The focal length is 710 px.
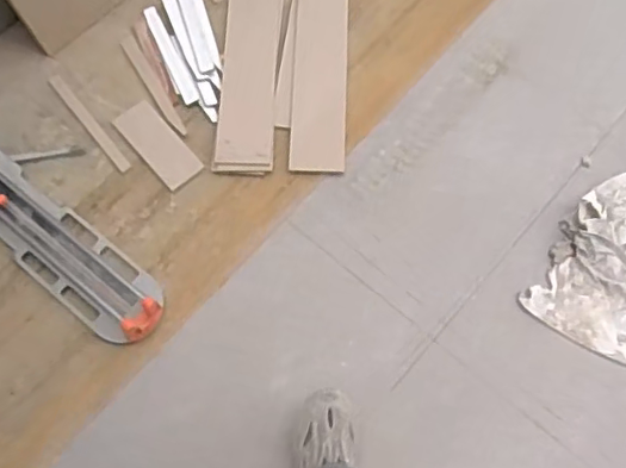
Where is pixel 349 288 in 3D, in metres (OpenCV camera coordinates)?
(0.068, 0.100, 1.288)

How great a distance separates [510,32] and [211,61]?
61.9cm

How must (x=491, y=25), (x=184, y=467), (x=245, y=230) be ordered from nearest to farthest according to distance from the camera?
(x=184, y=467) → (x=245, y=230) → (x=491, y=25)

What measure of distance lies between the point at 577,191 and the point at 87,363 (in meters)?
0.947

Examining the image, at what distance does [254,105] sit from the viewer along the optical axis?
1.405 m

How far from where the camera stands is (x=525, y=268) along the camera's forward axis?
4.248 ft

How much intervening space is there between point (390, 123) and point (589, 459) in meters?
0.709

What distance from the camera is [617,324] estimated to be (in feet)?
4.056

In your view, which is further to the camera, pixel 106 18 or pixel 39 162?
pixel 106 18

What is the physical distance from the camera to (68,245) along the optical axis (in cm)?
130.1

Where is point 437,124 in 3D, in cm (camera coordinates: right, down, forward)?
(24.4, -21.5, 139.5)

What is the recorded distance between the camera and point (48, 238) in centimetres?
130.2

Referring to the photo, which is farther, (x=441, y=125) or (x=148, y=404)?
(x=441, y=125)

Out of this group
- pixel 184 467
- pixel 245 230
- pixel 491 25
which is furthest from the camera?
pixel 491 25

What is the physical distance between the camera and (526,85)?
142.8cm

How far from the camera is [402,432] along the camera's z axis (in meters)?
1.195

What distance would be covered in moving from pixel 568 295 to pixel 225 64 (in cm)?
79.8

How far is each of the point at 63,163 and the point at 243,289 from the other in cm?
43.3

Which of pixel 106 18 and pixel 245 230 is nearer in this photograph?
pixel 245 230

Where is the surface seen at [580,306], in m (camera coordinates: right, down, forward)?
(0.474, 0.129, 1.251)

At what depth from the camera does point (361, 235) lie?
1.330 m

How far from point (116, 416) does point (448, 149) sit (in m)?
0.787

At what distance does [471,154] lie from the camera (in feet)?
4.520
